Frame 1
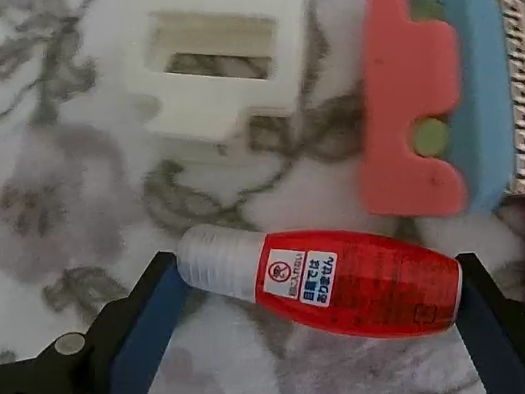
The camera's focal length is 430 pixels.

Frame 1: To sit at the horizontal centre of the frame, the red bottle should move left.
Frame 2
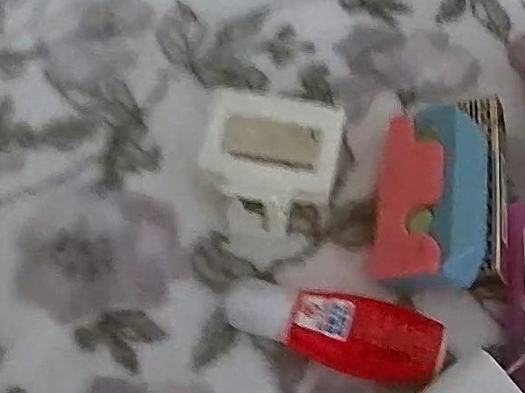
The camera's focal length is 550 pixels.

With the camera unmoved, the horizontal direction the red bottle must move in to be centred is left.
